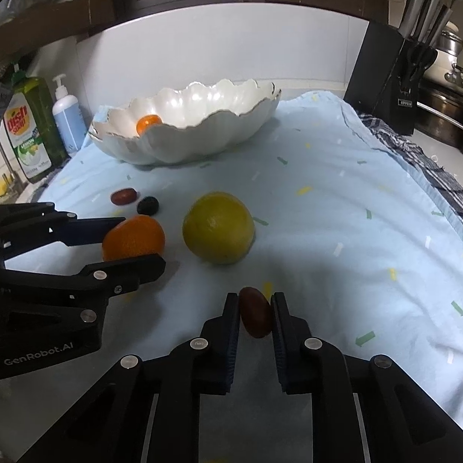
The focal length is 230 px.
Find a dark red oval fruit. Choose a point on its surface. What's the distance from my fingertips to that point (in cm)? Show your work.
Where the fingertips would meet: pixel (256, 300), depth ≈ 12.9 cm
Dark red oval fruit: pixel (254, 307), depth ≈ 11.6 cm
Ahead = object depth - fingertip depth = 11.6 - 12.9 = -1.3 cm
Right of the fingertips ≈ -0.1 cm
Down from the fingertips ≈ 0.0 cm
Distance = √(ahead² + right² + down²) = √((-1.3)² + (-0.1)² + 0.0²) = 1.3 cm
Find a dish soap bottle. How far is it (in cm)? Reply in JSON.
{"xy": [73, 129], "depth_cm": 31.6}
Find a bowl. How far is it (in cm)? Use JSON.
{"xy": [217, 122], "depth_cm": 20.9}
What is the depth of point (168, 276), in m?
0.16
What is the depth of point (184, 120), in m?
0.38
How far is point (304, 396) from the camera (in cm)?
10.0
